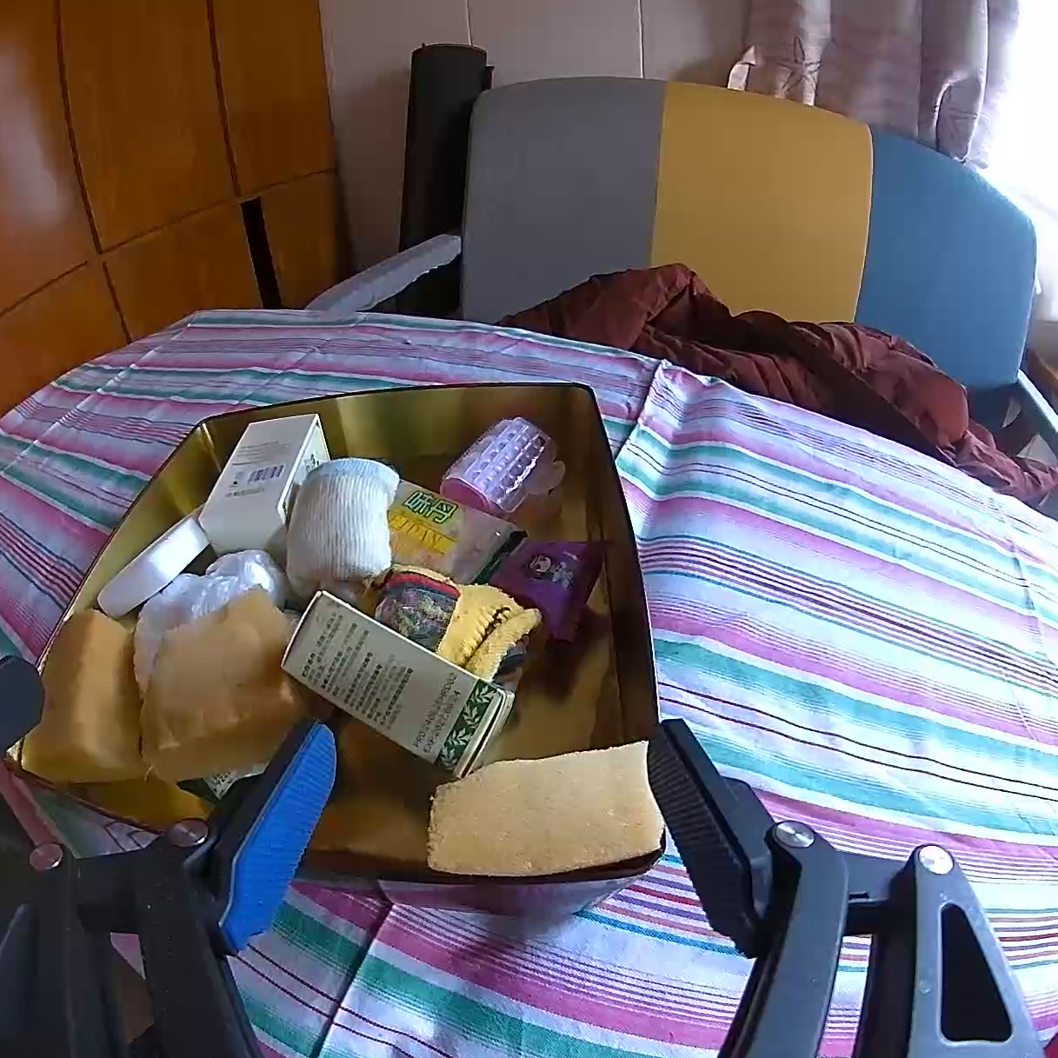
Question: the white carton at (407,693) how wide
Reply in plain English.
Answer: The white carton at (407,693) has a width of 1.2 inches.

Question: Say which is more distant from the camera: the maroon cloth at (847,371) or the purple packet at (552,579). Reply in plain English.
Answer: Of the maroon cloth at (847,371) and the purple packet at (552,579), the more remote from the camera is the maroon cloth.

Question: closer one? the white carton at (407,693) / the striped cloth at (881,642)
Reply in plain English.
Answer: From the camera's viewpoint, the closer of the white carton at (407,693) and the striped cloth at (881,642) is the white carton.

Question: Distance of the maroon cloth at (847,371) relative to the purple packet at (552,579)? Reply in plain English.
Answer: The segment joining the purple packet at (552,579) and the maroon cloth at (847,371) has a length of 17.7 inches.

